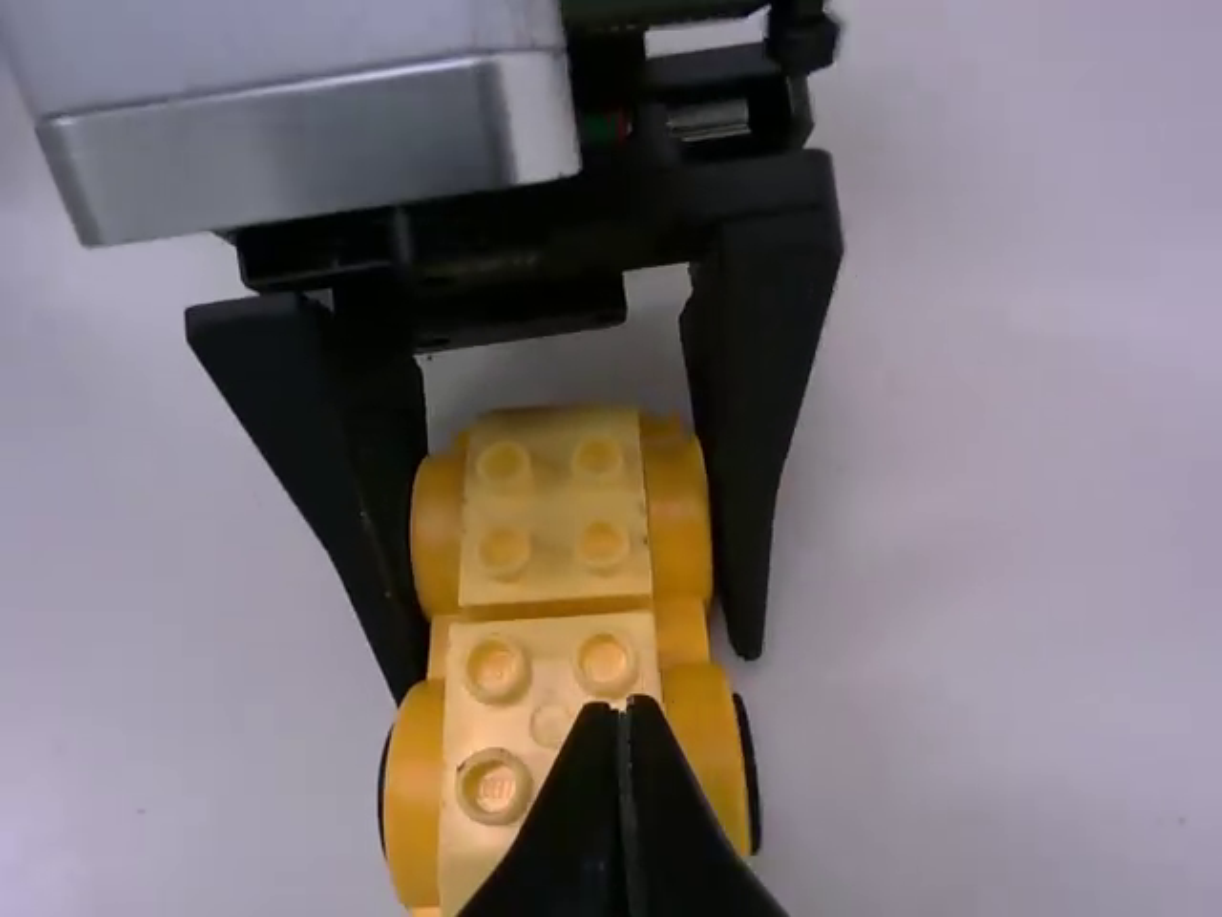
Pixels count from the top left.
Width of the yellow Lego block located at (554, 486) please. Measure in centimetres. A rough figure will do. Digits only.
3
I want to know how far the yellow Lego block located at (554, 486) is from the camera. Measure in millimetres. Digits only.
126
